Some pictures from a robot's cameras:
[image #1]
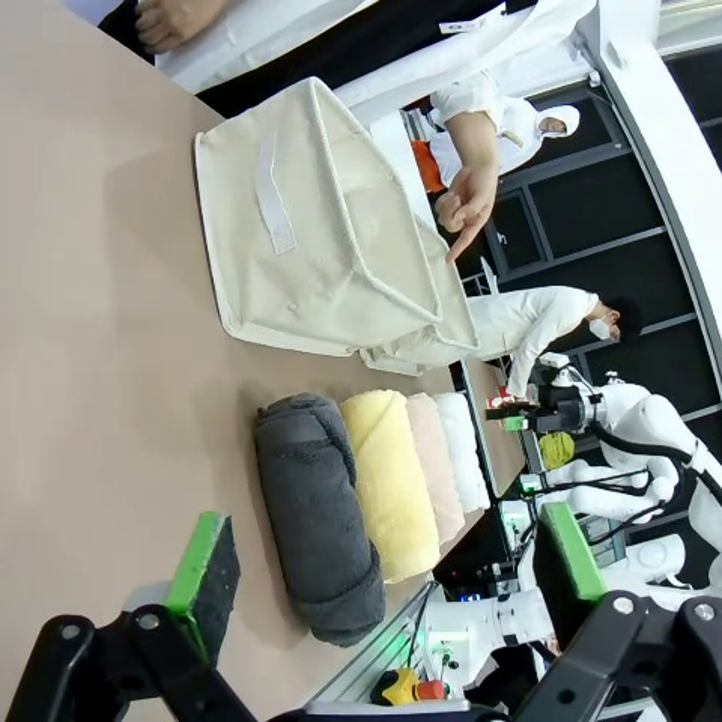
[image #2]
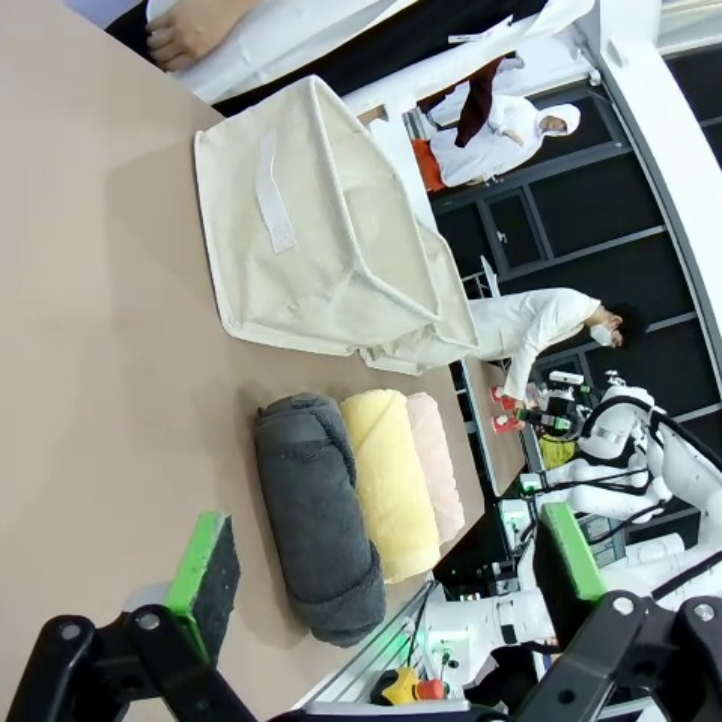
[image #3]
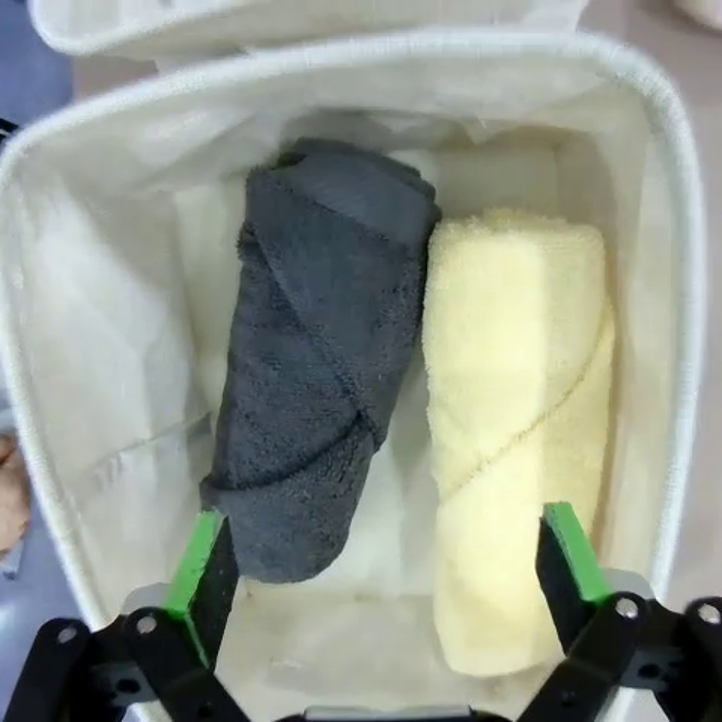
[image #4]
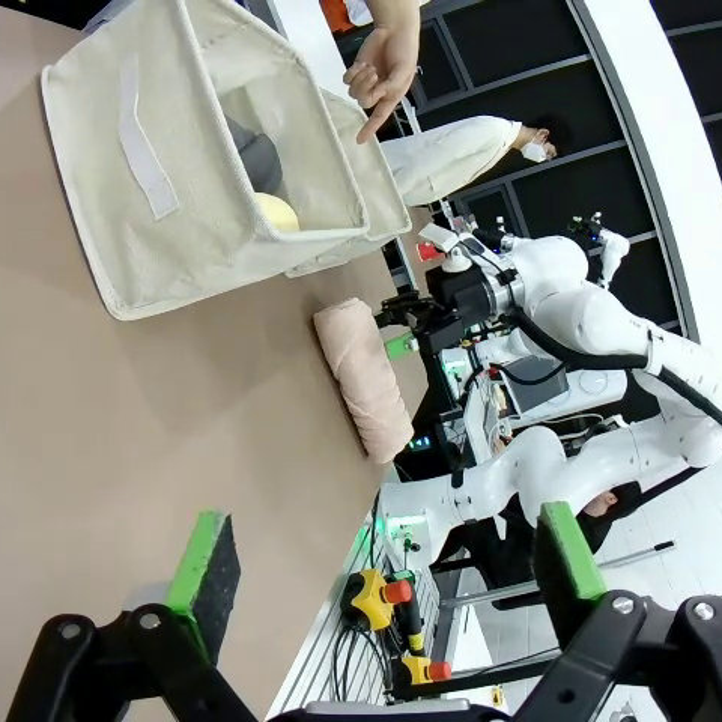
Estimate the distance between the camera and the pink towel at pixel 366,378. 68.8cm
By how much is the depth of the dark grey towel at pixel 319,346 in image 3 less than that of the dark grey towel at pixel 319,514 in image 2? 19.4cm
